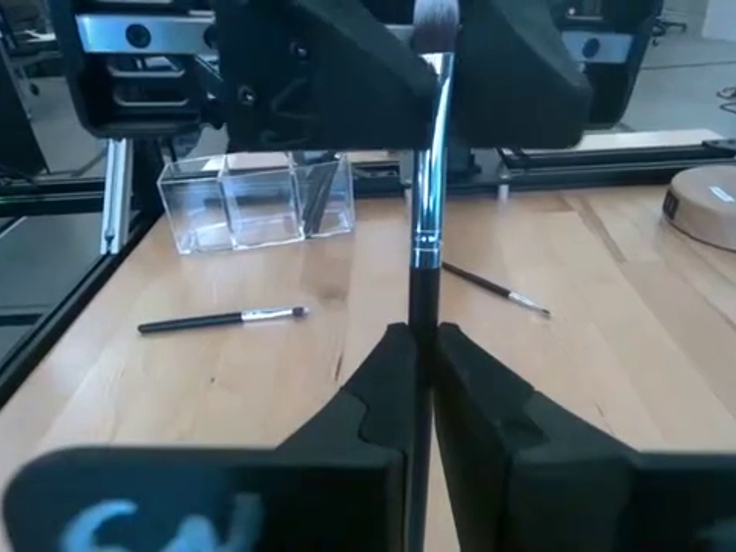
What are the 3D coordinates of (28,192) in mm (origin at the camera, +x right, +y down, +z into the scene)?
(-435, -107, 626)

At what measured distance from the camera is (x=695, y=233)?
0.468m

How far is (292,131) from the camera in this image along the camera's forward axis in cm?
14.2

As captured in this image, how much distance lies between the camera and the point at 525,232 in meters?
0.505

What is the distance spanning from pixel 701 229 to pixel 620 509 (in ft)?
1.702

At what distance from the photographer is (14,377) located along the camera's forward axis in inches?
14.10

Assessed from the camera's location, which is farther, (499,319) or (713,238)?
(713,238)

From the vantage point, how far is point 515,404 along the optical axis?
70mm

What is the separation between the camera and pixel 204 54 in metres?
0.146

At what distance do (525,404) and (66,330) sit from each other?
1.476 feet

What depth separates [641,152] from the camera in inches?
24.32

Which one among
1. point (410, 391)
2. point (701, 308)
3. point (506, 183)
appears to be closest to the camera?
point (410, 391)

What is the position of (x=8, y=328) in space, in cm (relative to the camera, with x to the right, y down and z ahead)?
(-30.7, 4.5, 41.8)

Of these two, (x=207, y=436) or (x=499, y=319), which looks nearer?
(x=207, y=436)

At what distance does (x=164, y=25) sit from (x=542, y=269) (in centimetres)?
37.8

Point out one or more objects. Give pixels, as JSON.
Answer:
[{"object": "brush", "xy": [420, 230]}]

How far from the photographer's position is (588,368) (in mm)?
335
